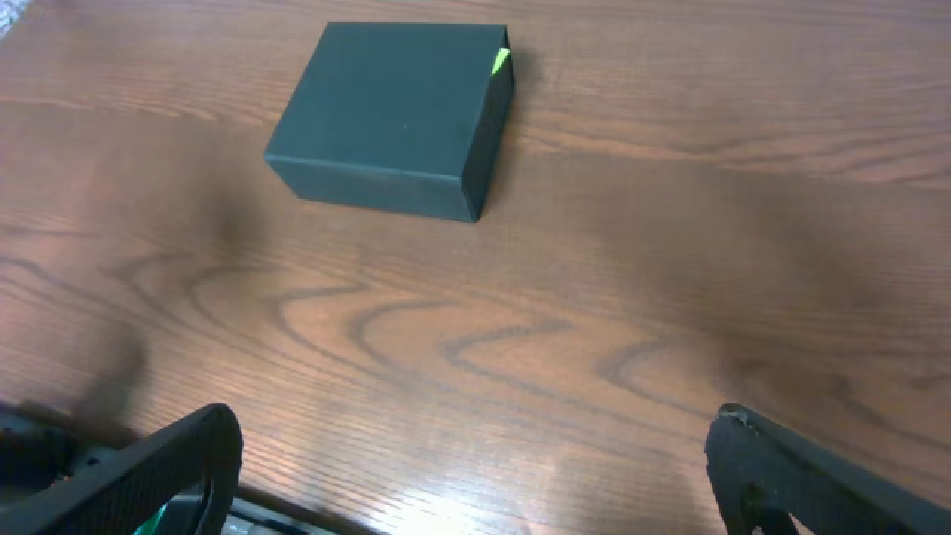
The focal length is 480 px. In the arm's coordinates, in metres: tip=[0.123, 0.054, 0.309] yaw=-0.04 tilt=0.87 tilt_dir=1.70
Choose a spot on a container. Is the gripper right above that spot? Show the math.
Container: at (396, 121)
Where the gripper would land: (552, 475)
Error right in the image: about -0.121 m
Error up in the image: about 0.297 m
Image right, in the arm's axes = (cos(yaw), sin(yaw)) = (cos(-0.04), sin(-0.04)) = (0.999, -0.040)
Image up, in the arm's axes = (-sin(yaw), cos(yaw)) = (0.040, 0.999)
Move = error right * image right + error up * image up = -0.121 * (0.999, -0.040) + 0.297 * (0.040, 0.999) = (-0.109, 0.302) m
Target = tip + move = (0.123, 0.054) + (-0.109, 0.302) = (0.014, 0.356) m
Length of the move = sqrt((-0.109)^2 + 0.302^2) = 0.321 m
Lined up (within 0.02 m)? 0.321 >= 0.02, so no
